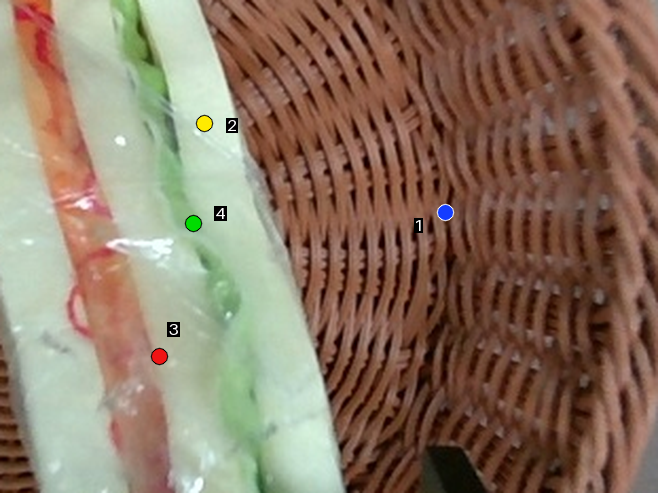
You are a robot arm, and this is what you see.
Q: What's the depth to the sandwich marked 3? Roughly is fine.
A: 13 centimetres
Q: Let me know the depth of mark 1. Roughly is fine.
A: 21 centimetres
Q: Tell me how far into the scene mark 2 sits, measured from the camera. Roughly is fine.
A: 14 centimetres
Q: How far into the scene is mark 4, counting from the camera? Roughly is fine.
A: 13 centimetres
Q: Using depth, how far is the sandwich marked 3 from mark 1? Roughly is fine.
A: 11 centimetres
